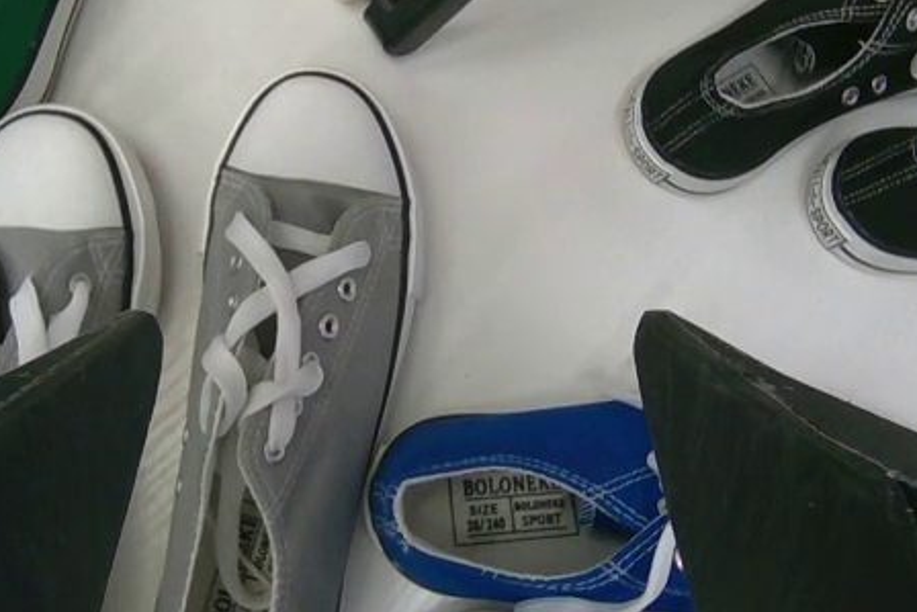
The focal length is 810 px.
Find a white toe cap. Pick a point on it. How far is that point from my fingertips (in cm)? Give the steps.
Where the fingertips would meet: at (395, 337), depth ~ 14.9 cm
White toe cap: at (314, 127), depth ~ 31.9 cm
Ahead = object depth - fingertip depth = 31.9 - 14.9 = 17.0 cm
Right of the fingertips ~ -3.6 cm
Down from the fingertips ~ -6.0 cm
Distance = sqrt(ahead**2 + right**2 + down**2) = sqrt(17.0**2 + (-3.6)**2 + (-6.0)**2) = 18.4 cm
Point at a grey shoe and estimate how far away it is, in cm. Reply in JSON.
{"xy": [314, 250], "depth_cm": 29.8}
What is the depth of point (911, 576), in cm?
7.0
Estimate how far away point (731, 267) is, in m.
0.365
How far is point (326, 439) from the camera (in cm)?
27.7
